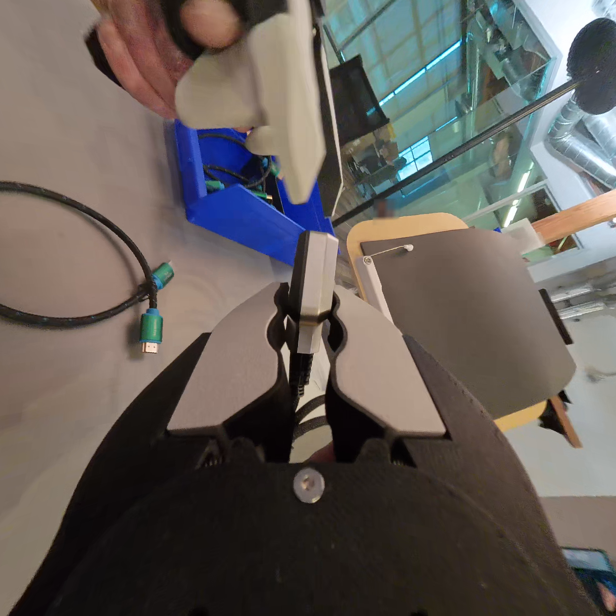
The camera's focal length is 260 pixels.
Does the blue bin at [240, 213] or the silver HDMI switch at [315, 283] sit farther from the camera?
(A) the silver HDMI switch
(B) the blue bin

(B)

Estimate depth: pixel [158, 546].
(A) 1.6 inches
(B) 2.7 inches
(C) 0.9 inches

(A)

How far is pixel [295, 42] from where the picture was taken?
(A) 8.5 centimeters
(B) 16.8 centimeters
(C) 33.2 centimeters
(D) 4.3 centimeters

(A)

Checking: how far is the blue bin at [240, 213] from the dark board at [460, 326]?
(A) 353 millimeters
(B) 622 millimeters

(A)

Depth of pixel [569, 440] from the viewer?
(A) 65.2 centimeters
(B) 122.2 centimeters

(B)

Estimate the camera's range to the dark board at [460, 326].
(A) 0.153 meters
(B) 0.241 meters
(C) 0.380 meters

(C)

